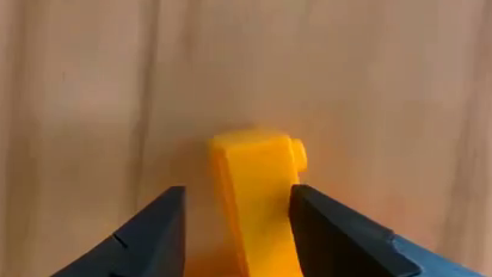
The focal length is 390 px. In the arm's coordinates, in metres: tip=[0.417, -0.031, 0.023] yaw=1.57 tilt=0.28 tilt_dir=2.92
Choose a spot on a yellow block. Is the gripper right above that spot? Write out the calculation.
Yellow block: pixel (258, 228)
Going straight down, the gripper lands at: (248, 205)
Offset right in the picture ≈ 0.003 m
Offset up in the picture ≈ -0.006 m
Picture right, in the arm's axes = (cos(yaw), sin(yaw)) = (cos(1.57), sin(1.57)) = (0.001, 1.000)
Picture up, in the arm's axes = (-sin(yaw), cos(yaw)) = (-1.000, 0.001)
Move = offset right × picture right + offset up × picture up = 0.003 × (0.001, 1.000) + (-0.006) × (-1.000, 0.001) = (0.006, 0.003) m
Goal = tip + move = (0.417, -0.031) + (0.006, 0.003) = (0.423, -0.028) m
Length of the move = √(0.006² + 0.003²) = 0.007 m
Lined up (within 0.02 m)? 0.007 < 0.02, so yes
